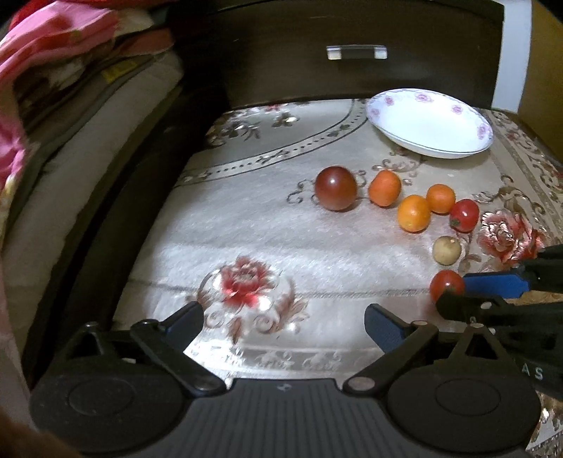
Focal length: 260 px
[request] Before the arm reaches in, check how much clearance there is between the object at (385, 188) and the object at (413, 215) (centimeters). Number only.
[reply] 1.2
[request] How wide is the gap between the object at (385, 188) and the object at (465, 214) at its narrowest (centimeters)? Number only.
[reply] 5.2
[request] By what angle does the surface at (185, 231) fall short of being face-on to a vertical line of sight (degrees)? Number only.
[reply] 0
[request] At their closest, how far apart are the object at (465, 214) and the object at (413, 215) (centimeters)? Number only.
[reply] 2.2
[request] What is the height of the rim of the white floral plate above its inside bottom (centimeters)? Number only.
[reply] 3.0
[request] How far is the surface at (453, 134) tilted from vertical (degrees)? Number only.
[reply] 82
